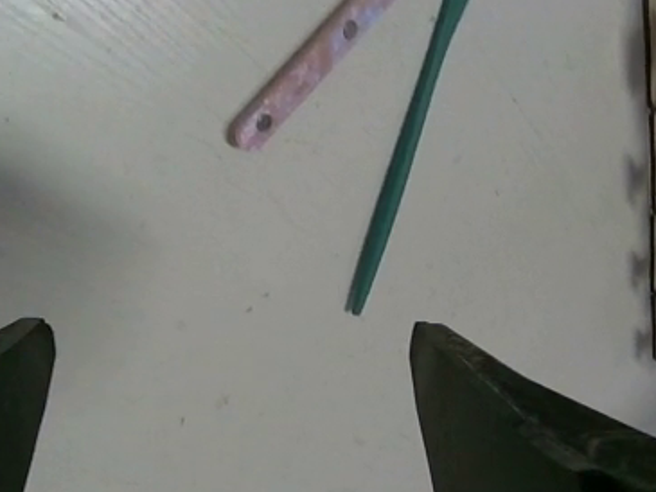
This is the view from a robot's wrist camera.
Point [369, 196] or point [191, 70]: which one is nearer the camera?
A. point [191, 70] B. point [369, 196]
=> A. point [191, 70]
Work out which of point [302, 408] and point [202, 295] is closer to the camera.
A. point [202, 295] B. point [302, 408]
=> A. point [202, 295]
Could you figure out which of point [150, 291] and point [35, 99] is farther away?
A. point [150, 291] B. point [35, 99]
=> A. point [150, 291]
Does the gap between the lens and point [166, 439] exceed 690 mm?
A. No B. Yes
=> A. No
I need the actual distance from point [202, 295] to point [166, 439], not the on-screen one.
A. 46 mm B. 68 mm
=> B. 68 mm
